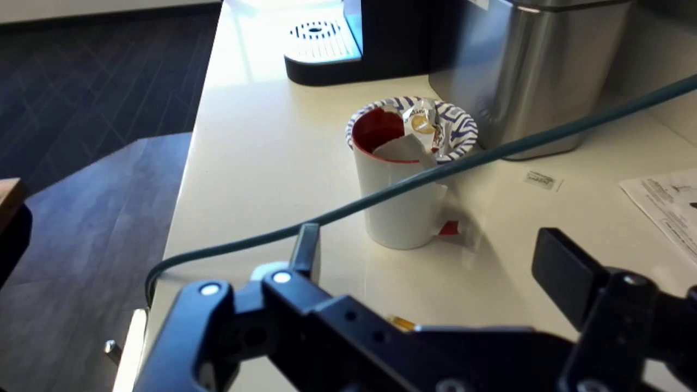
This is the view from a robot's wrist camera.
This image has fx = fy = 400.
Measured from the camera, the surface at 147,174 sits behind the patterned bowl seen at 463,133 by 145 cm.
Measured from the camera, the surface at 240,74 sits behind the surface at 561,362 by 59 cm.
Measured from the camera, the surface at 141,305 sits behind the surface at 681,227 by 100 cm.
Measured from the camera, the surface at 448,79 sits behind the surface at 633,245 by 18 cm.
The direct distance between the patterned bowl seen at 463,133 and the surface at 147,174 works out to 182 cm.
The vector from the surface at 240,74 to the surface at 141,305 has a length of 105 cm.
